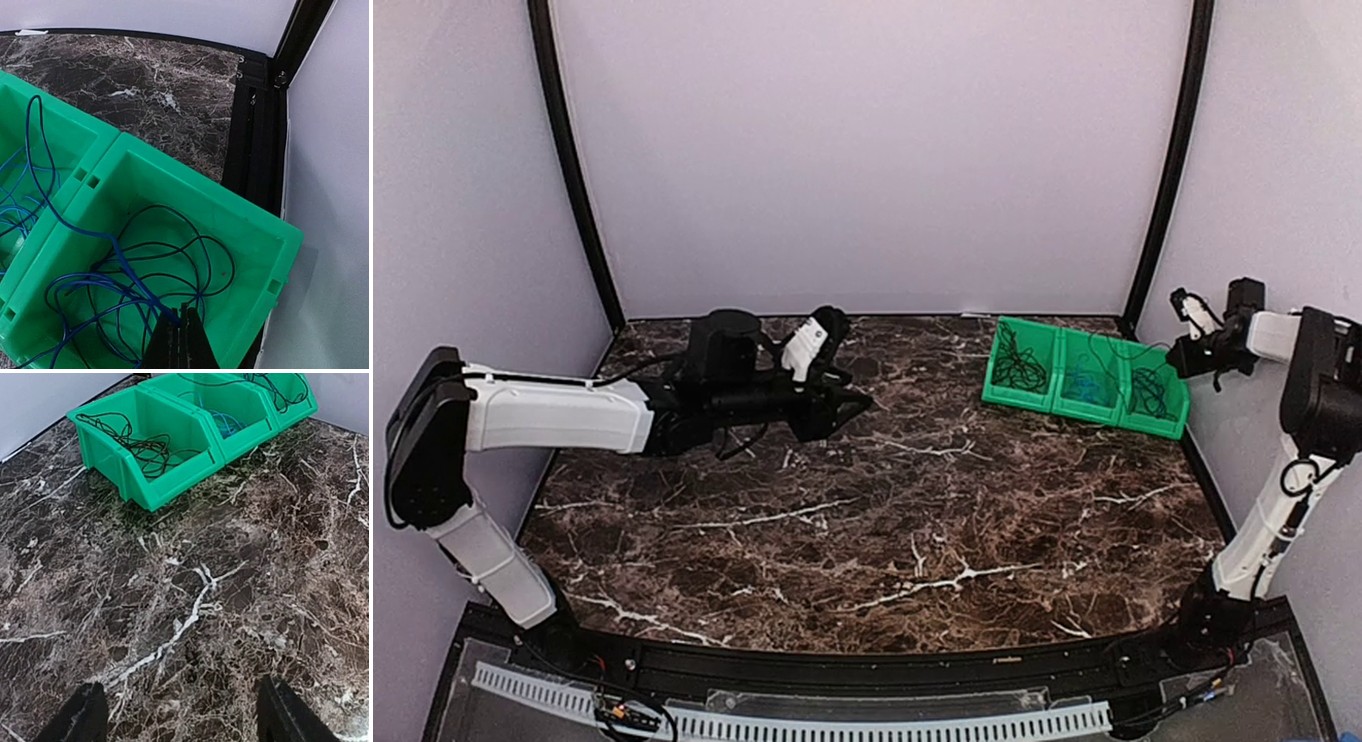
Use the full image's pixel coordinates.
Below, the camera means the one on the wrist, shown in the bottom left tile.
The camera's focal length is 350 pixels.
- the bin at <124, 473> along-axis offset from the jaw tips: 31.8 centimeters.
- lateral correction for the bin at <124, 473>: Left.
